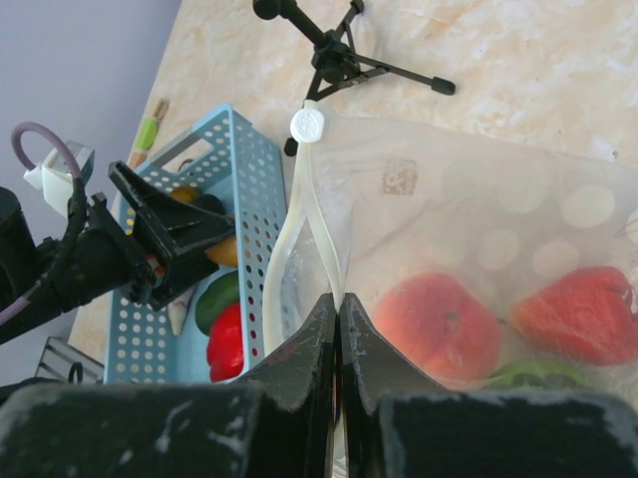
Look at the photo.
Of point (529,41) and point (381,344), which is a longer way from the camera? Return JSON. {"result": "point (529,41)"}
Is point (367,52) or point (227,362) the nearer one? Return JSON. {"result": "point (227,362)"}
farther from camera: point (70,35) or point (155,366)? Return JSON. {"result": "point (70,35)"}
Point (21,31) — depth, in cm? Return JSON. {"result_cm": 69.0}
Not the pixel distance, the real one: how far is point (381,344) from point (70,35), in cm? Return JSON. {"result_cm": 84.7}
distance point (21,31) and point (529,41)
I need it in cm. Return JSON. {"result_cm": 73.2}
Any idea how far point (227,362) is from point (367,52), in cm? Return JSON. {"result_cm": 35.4}
